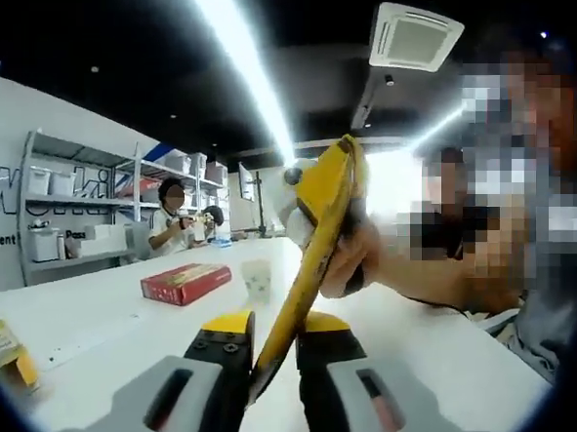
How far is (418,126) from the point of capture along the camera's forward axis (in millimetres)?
3602

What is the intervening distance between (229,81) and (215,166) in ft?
8.581

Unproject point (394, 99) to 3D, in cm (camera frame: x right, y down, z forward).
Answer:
(181.3, -195.3, 273.7)

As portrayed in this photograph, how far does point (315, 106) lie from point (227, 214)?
3118 mm

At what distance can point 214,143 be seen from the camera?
13.217 feet

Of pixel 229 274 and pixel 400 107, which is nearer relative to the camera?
pixel 229 274

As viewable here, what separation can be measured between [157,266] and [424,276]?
3.221ft

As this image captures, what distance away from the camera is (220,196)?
4597mm

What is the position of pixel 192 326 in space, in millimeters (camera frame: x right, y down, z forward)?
(-170, 199, 303)

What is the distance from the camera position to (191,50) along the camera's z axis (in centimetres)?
143.8

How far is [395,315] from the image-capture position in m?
0.288

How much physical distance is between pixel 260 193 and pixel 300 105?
1856mm

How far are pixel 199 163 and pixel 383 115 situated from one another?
364.9cm

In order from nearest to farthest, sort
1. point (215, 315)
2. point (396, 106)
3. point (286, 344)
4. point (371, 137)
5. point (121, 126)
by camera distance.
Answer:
point (286, 344)
point (215, 315)
point (121, 126)
point (396, 106)
point (371, 137)

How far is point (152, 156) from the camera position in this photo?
292.5 cm

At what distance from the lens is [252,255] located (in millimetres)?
1047

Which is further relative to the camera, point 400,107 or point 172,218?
point 400,107

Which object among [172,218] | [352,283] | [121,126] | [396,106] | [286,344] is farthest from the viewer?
[396,106]

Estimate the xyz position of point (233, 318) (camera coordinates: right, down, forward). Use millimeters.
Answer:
(-27, 52, 92)

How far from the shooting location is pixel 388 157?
4.557 m

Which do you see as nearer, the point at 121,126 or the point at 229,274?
the point at 229,274

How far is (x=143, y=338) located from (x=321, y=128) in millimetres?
4459

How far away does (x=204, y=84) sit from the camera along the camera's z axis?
209.4 cm
